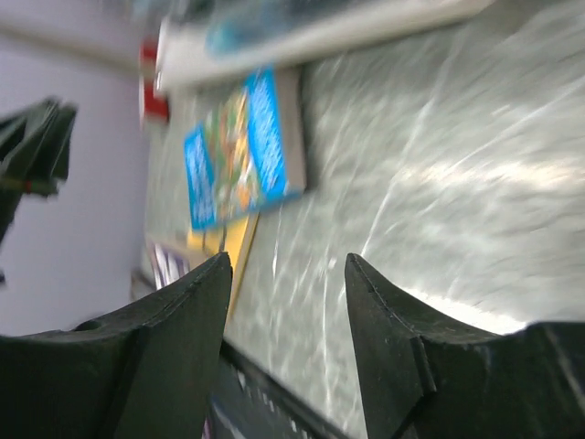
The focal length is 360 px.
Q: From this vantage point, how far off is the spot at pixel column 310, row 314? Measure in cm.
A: 33.3 cm
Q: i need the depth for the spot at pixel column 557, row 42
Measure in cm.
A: 18.9 cm
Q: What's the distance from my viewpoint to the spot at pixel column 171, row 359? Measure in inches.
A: 3.3 in
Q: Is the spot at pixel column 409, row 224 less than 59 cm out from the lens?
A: yes
